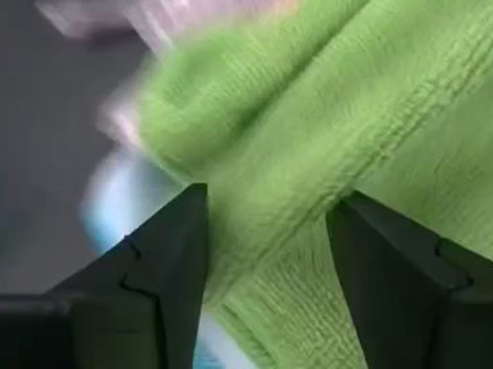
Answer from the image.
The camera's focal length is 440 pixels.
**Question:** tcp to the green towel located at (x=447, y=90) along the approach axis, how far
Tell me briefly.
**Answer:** 0.3 inches forward.

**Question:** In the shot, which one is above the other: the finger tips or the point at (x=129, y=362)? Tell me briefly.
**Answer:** The finger tips appear above the point at (x=129, y=362) in the shot.

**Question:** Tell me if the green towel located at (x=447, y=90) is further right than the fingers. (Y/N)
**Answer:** Y.

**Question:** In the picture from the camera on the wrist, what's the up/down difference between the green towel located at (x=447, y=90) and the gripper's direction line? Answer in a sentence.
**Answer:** Move 1.1 inches up.

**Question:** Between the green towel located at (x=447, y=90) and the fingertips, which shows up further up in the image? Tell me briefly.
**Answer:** In the image, the green towel located at (x=447, y=90) appears further up.

